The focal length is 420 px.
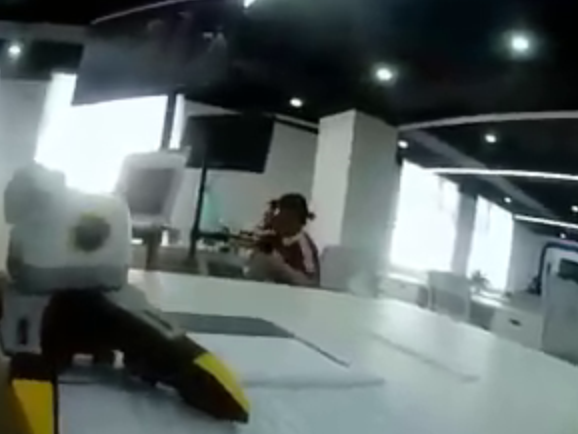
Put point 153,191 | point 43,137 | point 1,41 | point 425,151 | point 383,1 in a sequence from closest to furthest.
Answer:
point 153,191 → point 383,1 → point 1,41 → point 43,137 → point 425,151

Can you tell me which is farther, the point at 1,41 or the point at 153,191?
the point at 1,41

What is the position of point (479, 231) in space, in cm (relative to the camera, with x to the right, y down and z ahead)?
(309.4, 4.4, 640.4)

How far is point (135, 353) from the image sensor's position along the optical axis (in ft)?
0.803

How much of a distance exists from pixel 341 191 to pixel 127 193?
3755 millimetres

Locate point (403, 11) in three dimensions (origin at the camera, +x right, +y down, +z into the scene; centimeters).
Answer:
(97.5, -170.8, 305.0)

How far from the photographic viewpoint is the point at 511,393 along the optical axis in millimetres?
470

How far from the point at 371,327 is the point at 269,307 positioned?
194 mm

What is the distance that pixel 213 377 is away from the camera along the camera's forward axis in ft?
0.752

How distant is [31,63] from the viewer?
3819 mm

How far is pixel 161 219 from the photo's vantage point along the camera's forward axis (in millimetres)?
1130

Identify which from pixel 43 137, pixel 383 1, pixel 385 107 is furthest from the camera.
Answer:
pixel 385 107

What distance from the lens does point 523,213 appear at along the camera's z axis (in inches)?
259.04

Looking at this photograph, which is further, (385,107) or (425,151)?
(425,151)

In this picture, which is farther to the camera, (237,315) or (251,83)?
(251,83)

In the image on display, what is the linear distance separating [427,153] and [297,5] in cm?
332.3

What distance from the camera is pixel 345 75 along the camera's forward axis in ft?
13.998

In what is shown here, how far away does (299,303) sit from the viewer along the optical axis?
897 millimetres

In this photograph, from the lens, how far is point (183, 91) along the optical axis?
1120 millimetres

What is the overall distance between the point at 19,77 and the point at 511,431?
201.50 inches

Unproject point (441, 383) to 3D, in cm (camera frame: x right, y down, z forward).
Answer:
(19.0, 18.3, 45.5)

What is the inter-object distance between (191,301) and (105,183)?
13.730ft

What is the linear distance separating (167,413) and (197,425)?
2.3 centimetres
